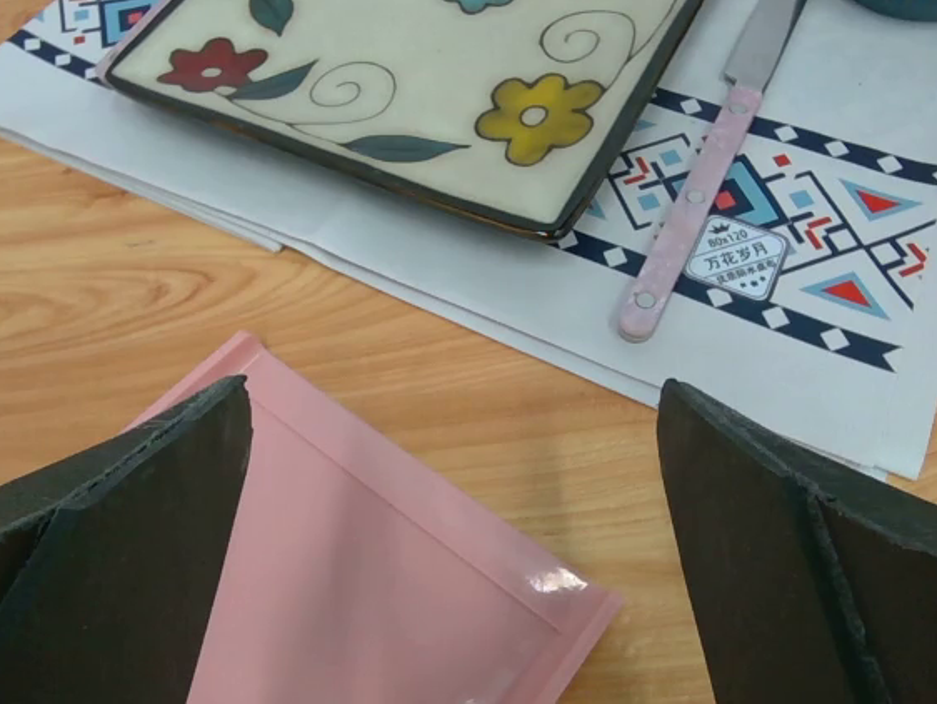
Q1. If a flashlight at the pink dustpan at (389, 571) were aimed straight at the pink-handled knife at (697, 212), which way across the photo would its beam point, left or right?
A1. Right.

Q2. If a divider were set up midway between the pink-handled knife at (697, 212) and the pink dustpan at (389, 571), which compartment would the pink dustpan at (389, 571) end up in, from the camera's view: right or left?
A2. Left.

